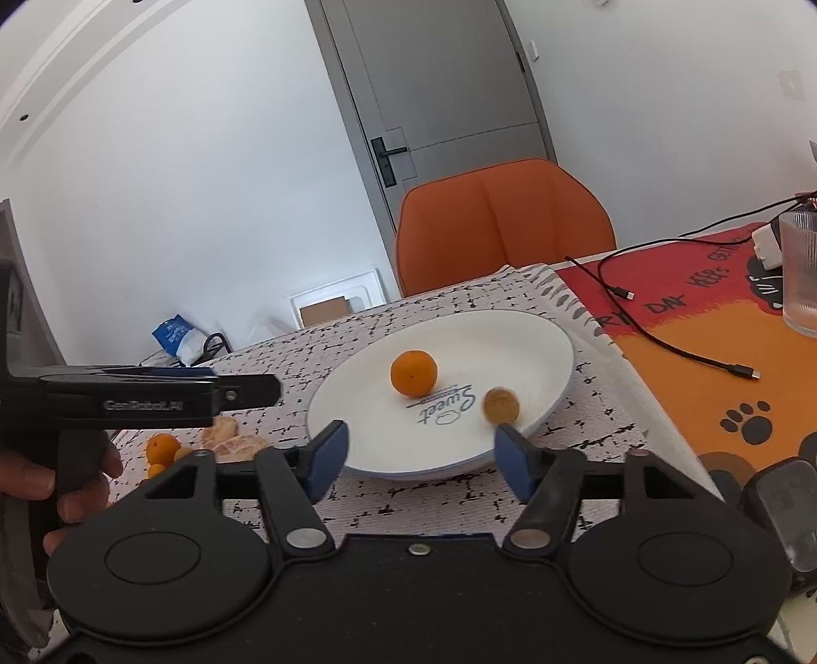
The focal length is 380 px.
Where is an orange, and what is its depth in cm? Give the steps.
Location: (412, 370)
Opposite edges: (390, 374), (437, 374)
Apparent size = 437 - 390 = 47 px
Real size ≈ 3.9 cm
Distance from the camera = focal length * real size / apparent size = 380 * 3.9 / 47 = 31.5 cm
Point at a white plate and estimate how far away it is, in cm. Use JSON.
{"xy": [440, 434], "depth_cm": 26.9}
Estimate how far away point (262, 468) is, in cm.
8.0
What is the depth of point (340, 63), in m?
1.384
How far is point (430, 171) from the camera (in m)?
1.603
